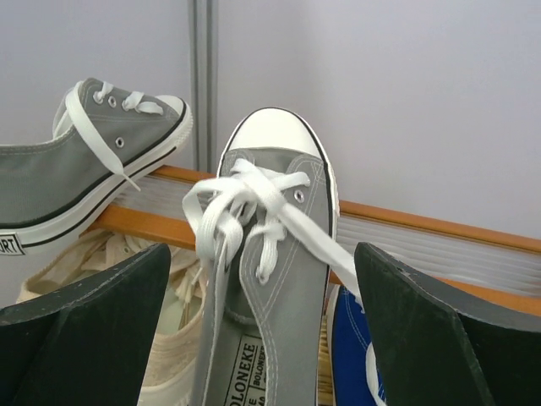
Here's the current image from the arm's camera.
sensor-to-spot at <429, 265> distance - 259 mm
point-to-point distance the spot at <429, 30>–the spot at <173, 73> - 345 mm
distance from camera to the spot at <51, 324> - 67 mm
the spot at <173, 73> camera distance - 486 mm
